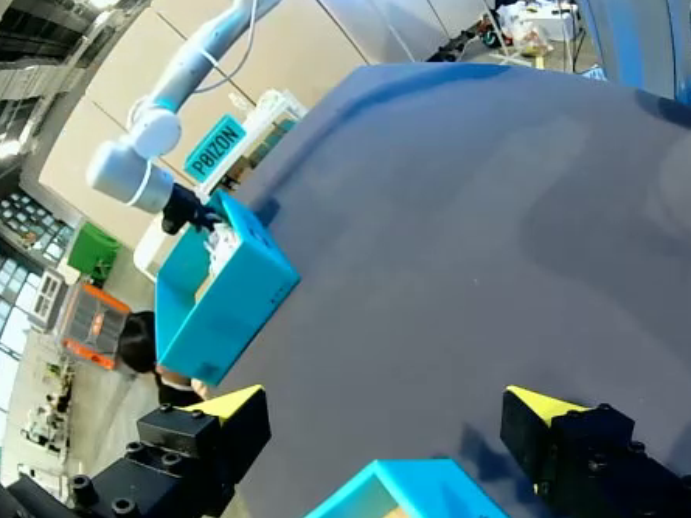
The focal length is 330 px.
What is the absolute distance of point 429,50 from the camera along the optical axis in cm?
224.6

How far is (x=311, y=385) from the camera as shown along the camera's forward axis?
466 mm

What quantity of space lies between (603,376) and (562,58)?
7.553ft

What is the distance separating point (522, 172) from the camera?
16.51 inches

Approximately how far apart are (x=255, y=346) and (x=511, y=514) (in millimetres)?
510

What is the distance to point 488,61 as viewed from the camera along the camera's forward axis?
1998 millimetres

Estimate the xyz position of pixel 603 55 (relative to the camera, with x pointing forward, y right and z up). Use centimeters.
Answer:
(57.4, 70.0, 59.8)

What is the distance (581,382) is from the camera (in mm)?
246

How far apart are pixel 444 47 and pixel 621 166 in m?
2.57

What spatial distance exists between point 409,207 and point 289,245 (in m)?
0.28

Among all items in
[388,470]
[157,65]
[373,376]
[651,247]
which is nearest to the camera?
[388,470]

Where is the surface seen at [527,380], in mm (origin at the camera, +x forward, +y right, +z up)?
(286, 186, -127)

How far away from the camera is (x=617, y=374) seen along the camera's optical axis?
22.4cm

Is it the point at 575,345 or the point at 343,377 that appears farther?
the point at 343,377

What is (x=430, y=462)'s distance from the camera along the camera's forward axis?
9.98 inches

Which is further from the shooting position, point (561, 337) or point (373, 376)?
point (373, 376)

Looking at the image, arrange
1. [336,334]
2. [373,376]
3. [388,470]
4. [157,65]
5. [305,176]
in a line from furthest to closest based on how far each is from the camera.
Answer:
1. [157,65]
2. [305,176]
3. [336,334]
4. [373,376]
5. [388,470]

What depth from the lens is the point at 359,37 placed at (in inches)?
78.08

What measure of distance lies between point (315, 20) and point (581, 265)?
229.7cm

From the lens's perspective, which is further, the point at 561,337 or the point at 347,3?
the point at 347,3

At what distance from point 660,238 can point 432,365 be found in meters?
0.32

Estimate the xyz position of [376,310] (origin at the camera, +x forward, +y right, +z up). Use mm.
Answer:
(462, 44, -74)

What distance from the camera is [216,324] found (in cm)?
56.1
